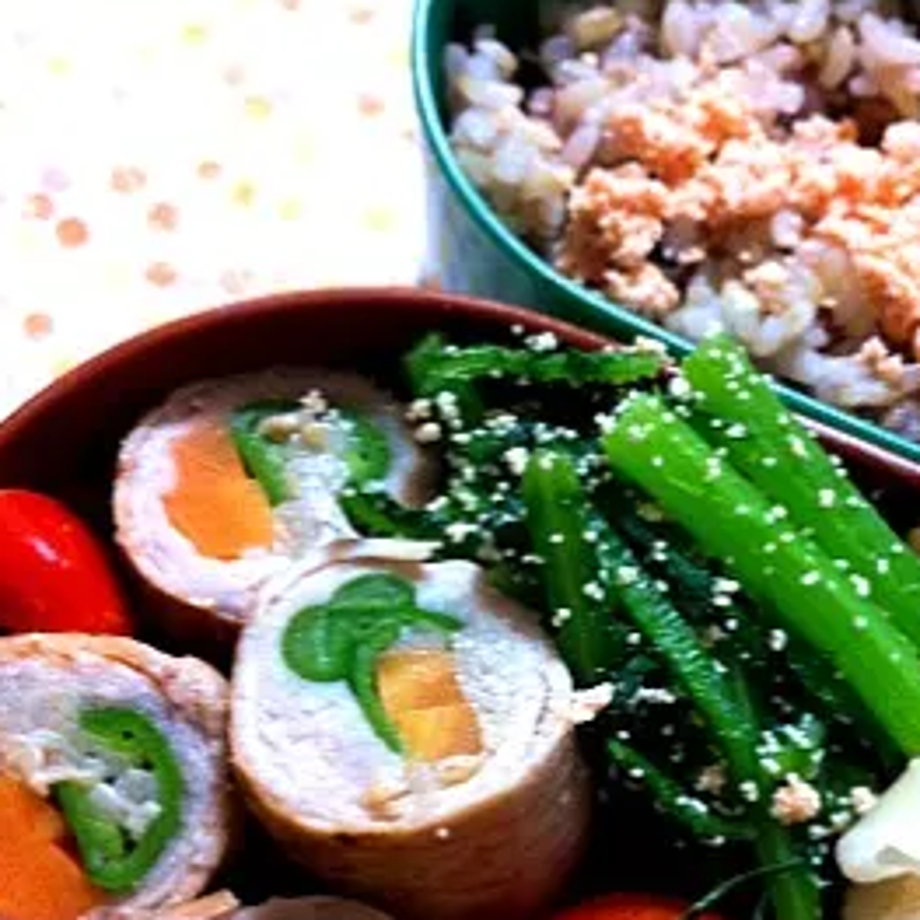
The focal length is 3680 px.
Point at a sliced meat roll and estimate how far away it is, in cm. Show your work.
Location: (411, 739)
Endpoints: (295, 568), (533, 914)
Span in the image = √((533 - 295)² + (914 - 568)²) = 420 px
True span ≈ 3.9 cm
Depth = focal length × true span / span in the image = 3680 × 3.9 / 420 = 34.2 cm
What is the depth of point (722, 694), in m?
0.349
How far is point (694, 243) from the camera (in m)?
0.397
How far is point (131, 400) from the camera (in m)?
0.363
